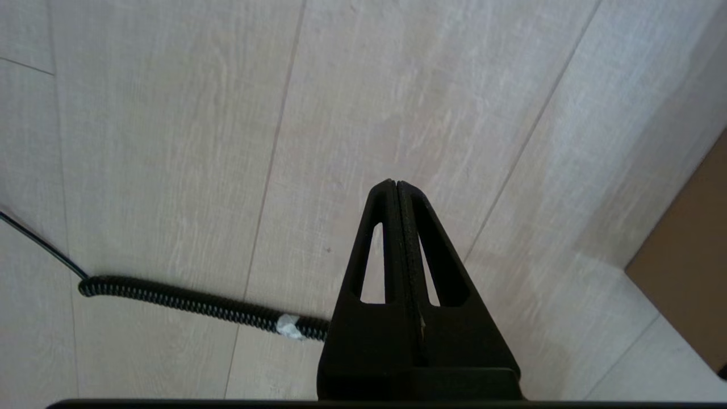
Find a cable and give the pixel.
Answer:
(192, 301)

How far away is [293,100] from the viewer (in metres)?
0.273

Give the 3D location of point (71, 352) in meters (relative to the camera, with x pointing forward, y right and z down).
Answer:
(0.402, -0.323, 0.158)

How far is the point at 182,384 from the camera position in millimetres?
413

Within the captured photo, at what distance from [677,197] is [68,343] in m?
0.603

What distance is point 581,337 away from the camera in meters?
0.355

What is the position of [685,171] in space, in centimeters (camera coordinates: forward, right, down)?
(27.9, 24.7, -2.9)

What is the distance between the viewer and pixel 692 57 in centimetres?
24.4

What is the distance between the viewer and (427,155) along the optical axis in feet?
0.938

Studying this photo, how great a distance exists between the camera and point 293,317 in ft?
1.171

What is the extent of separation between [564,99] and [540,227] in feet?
0.343

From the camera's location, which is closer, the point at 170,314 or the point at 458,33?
the point at 458,33

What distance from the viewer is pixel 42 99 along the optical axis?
28.1 centimetres

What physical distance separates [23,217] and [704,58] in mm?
554

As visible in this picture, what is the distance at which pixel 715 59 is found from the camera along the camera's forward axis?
0.801 ft

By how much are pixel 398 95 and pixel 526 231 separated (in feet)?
0.517
